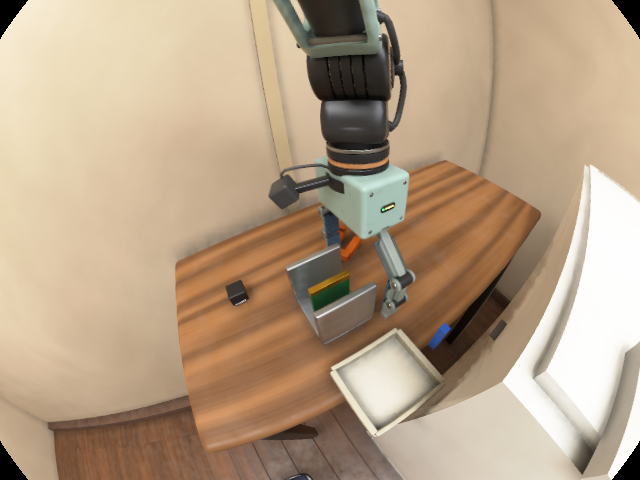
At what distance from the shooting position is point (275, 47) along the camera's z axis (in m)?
0.32

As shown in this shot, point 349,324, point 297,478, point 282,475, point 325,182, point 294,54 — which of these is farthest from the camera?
point 282,475

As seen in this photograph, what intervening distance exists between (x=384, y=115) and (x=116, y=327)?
0.81 m

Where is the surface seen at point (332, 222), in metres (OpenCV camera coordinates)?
(0.019, -0.027, 0.353)

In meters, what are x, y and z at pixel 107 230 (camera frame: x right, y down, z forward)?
(-0.454, -0.020, 0.336)

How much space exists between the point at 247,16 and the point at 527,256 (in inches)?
55.12

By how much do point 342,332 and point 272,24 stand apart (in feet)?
1.76

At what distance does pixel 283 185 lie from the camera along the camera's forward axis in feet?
0.69

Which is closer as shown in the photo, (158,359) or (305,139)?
(305,139)

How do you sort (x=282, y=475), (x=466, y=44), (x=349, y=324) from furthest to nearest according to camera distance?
(x=282, y=475)
(x=466, y=44)
(x=349, y=324)

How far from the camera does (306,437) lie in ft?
1.84

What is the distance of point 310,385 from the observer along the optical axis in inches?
9.38

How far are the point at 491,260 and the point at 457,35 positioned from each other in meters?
0.75

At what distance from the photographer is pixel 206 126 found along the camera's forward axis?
35.2 centimetres

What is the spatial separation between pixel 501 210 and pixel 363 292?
48.4 cm

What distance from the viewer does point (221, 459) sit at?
609 mm

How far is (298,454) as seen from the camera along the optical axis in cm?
64.9

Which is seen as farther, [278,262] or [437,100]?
[437,100]

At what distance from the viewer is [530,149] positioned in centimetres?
62.8

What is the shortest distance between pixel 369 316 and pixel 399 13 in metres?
0.70

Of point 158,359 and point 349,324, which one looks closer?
point 349,324

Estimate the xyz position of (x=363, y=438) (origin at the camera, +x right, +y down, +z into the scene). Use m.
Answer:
(0.181, 0.828, 0.684)

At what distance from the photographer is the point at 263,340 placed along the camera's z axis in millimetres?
291
